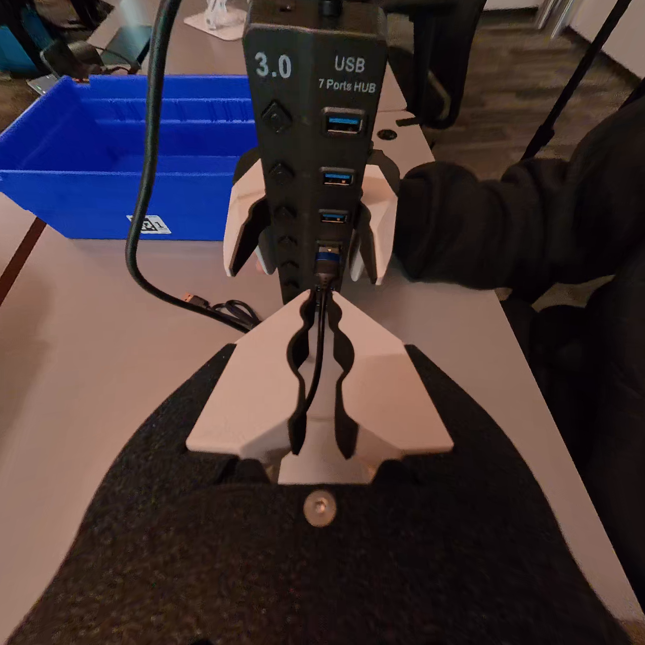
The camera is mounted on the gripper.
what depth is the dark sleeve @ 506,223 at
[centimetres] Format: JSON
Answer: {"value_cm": 27.8}
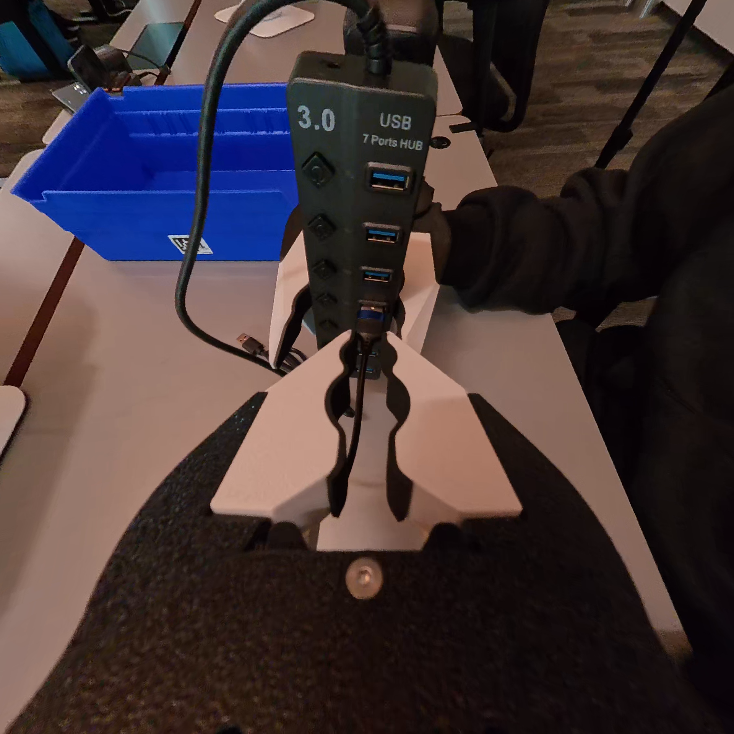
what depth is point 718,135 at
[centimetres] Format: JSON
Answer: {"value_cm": 24.6}
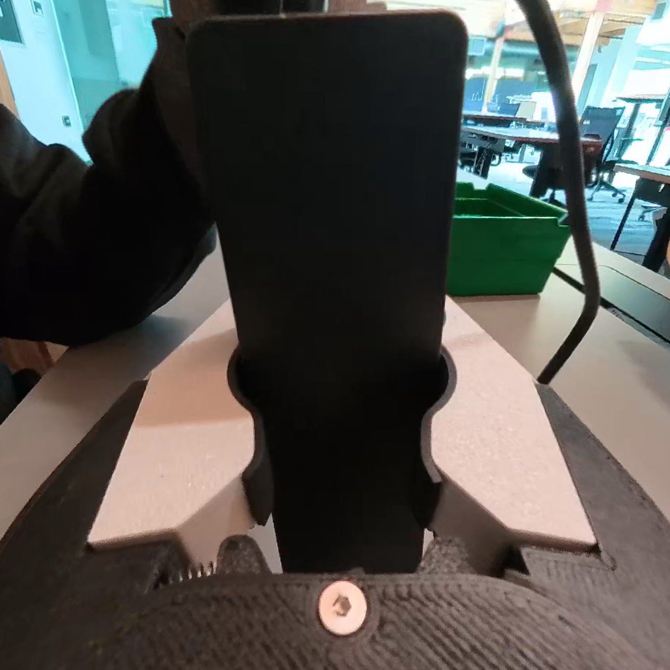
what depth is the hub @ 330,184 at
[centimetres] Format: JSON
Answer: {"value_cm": 7.3}
